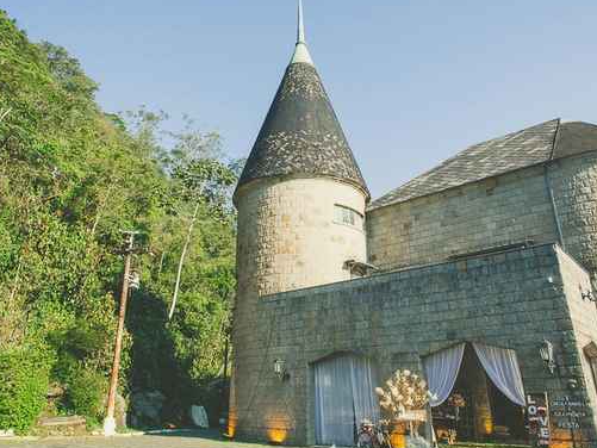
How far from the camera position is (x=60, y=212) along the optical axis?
18.8 m

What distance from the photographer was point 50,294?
16869 millimetres

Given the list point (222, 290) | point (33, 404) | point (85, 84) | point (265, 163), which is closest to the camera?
point (33, 404)

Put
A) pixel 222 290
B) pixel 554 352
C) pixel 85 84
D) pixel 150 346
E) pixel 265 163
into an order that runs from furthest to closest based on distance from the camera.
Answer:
pixel 85 84 → pixel 222 290 → pixel 150 346 → pixel 265 163 → pixel 554 352

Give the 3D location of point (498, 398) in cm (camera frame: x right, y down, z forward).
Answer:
(666, 579, 1478)

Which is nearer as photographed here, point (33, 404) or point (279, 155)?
point (33, 404)

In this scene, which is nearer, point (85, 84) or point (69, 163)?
point (69, 163)

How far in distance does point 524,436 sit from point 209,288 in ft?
58.2

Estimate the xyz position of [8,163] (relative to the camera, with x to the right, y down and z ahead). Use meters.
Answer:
(-11.38, -2.38, 17.60)

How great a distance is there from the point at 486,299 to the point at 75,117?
22370 mm

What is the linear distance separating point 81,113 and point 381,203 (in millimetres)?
18300

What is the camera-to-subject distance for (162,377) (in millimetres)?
19252

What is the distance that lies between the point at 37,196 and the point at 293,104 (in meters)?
11.0

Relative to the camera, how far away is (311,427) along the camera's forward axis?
1186 centimetres

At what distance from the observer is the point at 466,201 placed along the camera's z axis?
1497cm

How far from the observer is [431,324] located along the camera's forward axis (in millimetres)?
10634

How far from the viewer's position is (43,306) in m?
16.4

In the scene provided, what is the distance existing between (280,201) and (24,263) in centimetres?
979

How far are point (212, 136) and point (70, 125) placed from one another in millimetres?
9690

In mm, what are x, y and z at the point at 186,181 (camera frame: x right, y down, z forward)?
(-7223, -2751, 28752)

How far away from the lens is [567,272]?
969 centimetres

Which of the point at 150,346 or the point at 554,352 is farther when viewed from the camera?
the point at 150,346

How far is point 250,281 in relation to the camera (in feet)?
48.0
